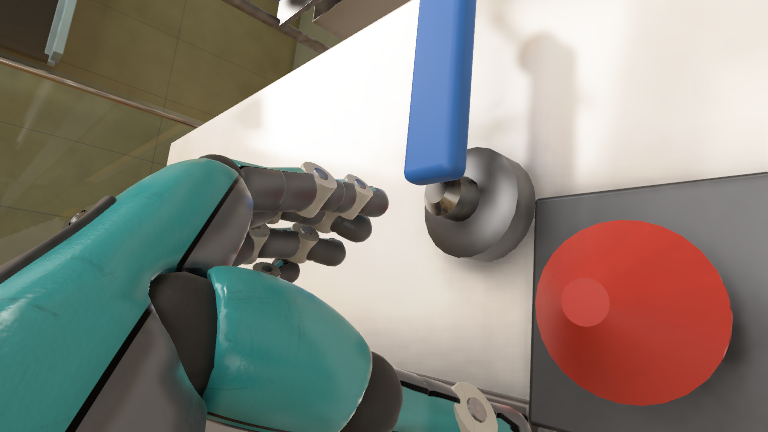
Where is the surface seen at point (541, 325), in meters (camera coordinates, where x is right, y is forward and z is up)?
(0.065, 0.184, -0.045)

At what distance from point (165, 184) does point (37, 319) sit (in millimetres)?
30

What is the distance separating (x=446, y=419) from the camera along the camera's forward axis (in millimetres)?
76

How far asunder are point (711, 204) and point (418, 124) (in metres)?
0.140

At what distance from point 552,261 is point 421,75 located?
0.419ft

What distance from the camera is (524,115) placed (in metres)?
0.281

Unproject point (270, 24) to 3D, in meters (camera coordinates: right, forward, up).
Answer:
(-0.244, 0.959, 0.411)

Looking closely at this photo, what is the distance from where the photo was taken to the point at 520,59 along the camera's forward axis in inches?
11.52

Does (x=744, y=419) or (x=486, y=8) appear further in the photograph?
(x=486, y=8)

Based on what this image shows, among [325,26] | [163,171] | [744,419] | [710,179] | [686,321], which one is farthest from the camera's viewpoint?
[325,26]

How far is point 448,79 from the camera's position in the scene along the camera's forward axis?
23.5cm

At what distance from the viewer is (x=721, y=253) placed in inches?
7.21

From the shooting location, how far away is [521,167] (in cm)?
27.2

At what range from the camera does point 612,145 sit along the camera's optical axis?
0.237m

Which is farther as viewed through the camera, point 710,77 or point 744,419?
point 710,77

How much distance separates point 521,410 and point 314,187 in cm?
19.0

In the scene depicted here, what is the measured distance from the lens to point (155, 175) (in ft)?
0.251

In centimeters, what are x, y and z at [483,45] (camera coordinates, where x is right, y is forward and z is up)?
(7.1, 31.9, 12.2)

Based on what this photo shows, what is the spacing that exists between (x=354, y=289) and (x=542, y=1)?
0.818ft

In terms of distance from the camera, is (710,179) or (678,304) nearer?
(678,304)

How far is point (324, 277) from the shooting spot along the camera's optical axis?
0.402 meters

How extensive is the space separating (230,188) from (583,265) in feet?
0.415

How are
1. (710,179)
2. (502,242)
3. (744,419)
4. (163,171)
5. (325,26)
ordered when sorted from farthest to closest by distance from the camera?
(325,26) → (502,242) → (710,179) → (744,419) → (163,171)
